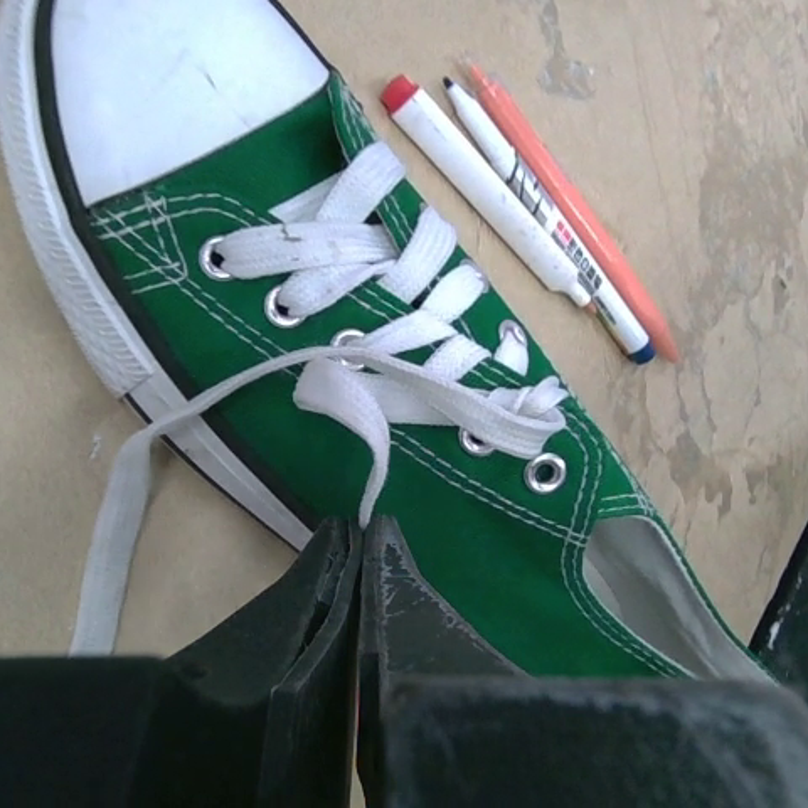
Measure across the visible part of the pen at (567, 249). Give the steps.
Real size ≈ 13.0 cm
Edge pixels: (445, 77), (648, 361)
Apparent size = √((648 - 445)² + (361 - 77)²) = 349 px
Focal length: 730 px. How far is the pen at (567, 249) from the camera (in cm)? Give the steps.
Depth = focal length · real size / apparent size = 730 · 13.0 / 349 = 27.2 cm
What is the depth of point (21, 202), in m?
0.153
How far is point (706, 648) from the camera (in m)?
0.197
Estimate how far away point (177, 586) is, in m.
0.178
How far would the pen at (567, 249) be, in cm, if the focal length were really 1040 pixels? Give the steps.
Depth = focal length · real size / apparent size = 1040 · 13.0 / 349 = 38.7 cm
